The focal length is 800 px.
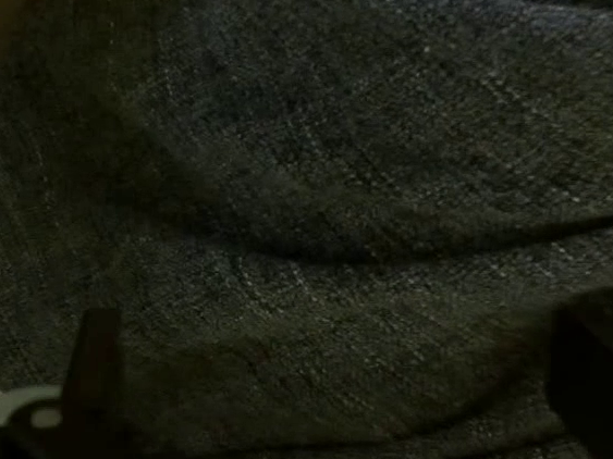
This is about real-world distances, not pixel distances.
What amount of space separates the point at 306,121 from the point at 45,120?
215 mm

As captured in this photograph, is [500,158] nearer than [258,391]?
Yes

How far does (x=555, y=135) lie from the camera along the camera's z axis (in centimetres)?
33.3

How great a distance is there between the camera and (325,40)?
0.351 m

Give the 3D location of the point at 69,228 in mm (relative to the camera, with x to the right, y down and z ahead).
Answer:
(-146, 0, 478)

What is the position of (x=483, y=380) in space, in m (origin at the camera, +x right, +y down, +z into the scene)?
(0.085, 0.074, 0.409)

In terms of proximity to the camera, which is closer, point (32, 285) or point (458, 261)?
point (458, 261)

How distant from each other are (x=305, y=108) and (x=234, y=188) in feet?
0.199

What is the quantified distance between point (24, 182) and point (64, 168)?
3.4 cm

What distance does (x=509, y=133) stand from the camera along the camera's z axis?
1.095 feet

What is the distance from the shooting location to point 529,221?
1.125ft

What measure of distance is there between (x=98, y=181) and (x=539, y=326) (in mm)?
262

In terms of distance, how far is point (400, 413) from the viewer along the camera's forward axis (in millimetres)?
425

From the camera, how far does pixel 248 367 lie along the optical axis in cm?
43.9

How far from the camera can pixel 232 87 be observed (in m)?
0.394

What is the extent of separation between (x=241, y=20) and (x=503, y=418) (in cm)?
23.2

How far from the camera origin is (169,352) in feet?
1.446

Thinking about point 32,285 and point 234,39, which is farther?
point 32,285

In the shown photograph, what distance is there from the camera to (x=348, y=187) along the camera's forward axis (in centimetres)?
35.2

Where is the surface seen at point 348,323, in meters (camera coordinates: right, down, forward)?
(0.020, 0.046, 0.393)

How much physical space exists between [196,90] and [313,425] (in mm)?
195
